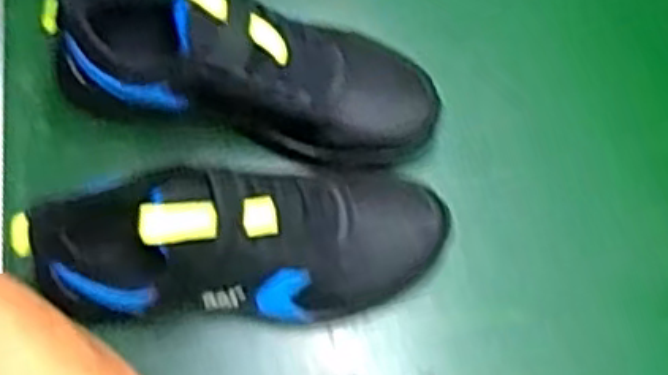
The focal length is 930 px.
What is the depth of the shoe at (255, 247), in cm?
58.9
